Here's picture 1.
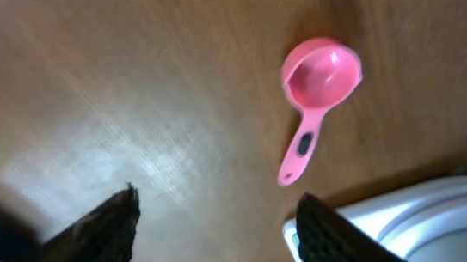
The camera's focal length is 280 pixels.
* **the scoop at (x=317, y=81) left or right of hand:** right
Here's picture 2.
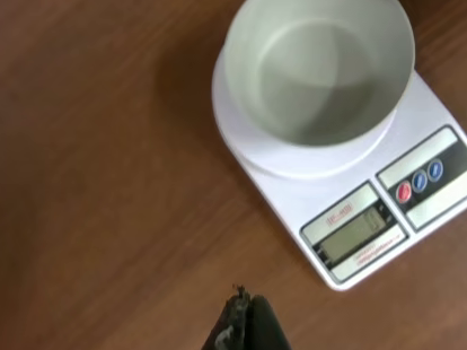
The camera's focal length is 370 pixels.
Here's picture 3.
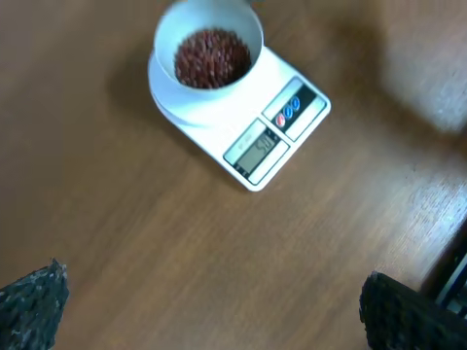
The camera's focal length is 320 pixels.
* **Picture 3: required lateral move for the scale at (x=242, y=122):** right
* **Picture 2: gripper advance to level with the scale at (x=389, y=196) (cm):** 18.1
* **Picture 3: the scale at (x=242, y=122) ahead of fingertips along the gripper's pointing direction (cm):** 30.9
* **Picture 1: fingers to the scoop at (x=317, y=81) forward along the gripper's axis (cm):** 11.0
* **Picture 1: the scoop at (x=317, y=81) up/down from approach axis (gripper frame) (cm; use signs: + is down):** -0.4
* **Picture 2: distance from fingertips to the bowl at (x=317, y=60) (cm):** 22.6
